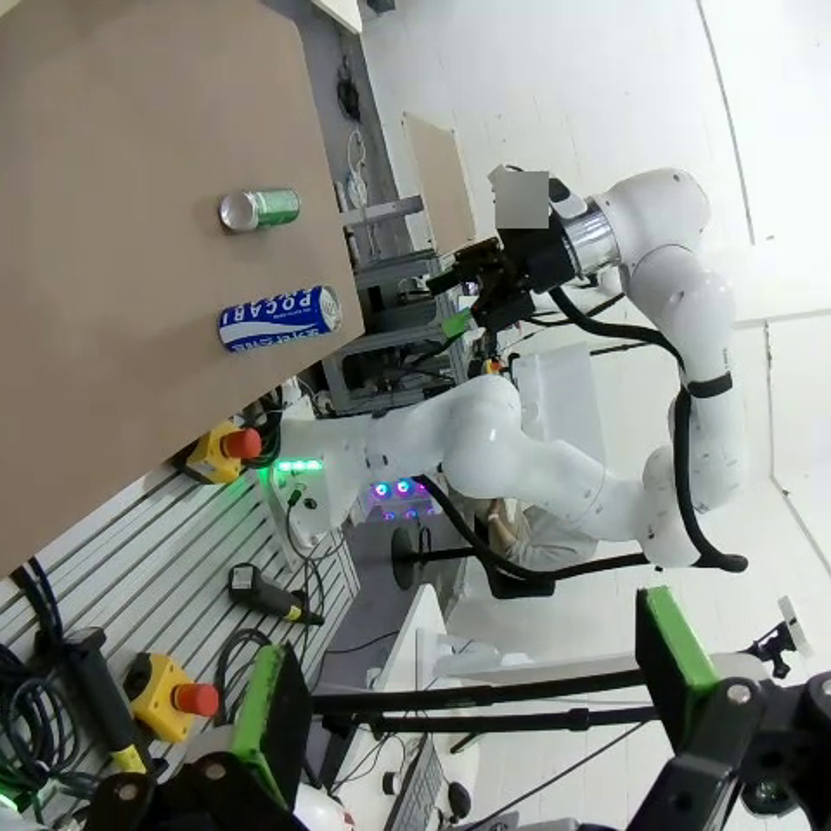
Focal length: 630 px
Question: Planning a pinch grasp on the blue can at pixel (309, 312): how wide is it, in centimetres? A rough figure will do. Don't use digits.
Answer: Five centimetres.

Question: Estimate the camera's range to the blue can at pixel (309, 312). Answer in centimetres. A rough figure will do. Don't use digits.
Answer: Sixty-four centimetres.

